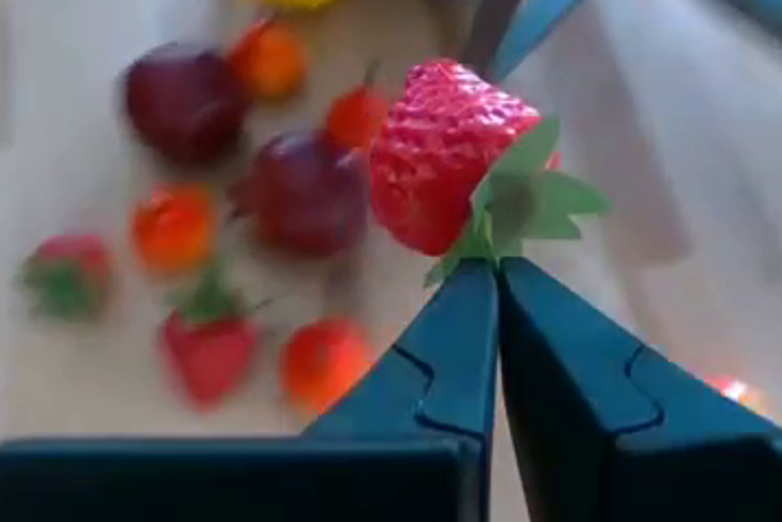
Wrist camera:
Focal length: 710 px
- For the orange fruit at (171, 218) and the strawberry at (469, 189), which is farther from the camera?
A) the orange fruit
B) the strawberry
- A) the orange fruit
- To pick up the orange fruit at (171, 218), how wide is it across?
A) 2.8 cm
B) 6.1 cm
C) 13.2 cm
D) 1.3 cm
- A) 2.8 cm
